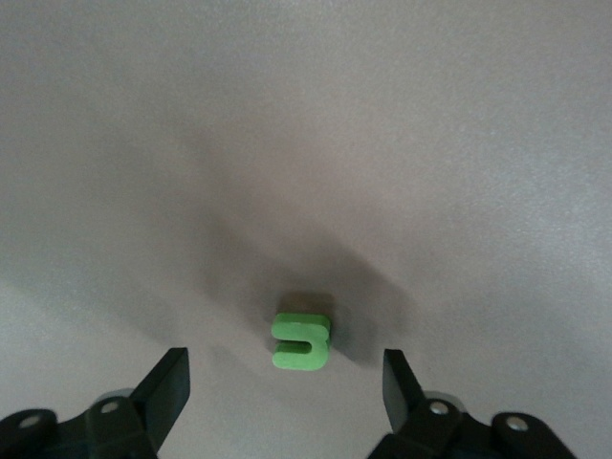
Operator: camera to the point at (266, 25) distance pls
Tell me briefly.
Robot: I'd estimate 127 mm.
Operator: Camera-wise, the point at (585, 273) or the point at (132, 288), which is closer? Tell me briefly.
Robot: The point at (585, 273) is nearer.
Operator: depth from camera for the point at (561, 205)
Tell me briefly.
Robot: 133 mm or so.
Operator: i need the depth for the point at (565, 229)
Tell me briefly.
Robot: Somewhere near 136 mm.
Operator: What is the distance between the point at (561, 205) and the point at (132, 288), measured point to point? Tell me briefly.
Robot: Around 177 mm.
